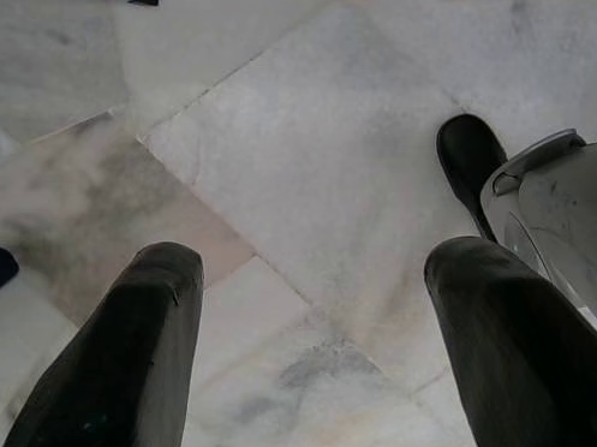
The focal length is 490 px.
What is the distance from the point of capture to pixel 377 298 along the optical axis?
65.8 centimetres

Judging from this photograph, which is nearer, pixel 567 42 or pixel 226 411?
pixel 567 42

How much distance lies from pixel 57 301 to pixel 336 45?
557mm

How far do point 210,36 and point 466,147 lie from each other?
341mm

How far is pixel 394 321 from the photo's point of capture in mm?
662

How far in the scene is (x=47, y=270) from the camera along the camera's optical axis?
2.390 ft

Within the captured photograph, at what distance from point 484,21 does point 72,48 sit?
520 mm

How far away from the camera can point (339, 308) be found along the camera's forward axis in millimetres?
670

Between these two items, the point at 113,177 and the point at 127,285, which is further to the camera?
the point at 113,177

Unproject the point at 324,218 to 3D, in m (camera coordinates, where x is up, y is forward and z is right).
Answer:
(0.007, 0.643, 0.035)

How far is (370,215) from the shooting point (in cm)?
63.4

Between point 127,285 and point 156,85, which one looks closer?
point 127,285

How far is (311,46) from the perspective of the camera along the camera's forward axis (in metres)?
0.597

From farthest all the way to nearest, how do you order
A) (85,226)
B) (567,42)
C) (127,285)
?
(85,226), (567,42), (127,285)

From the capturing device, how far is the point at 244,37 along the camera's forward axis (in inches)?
23.78

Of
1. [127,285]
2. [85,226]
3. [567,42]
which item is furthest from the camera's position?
[85,226]

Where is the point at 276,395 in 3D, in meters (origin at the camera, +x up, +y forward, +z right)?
(-0.256, 0.719, -0.032)

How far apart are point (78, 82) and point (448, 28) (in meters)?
0.479

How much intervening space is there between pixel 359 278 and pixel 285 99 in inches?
9.97

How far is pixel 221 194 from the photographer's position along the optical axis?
654 mm

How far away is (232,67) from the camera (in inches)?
24.18

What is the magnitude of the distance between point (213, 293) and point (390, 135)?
32.7 centimetres

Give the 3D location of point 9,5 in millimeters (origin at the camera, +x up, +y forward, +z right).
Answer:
(291, 638, -386)
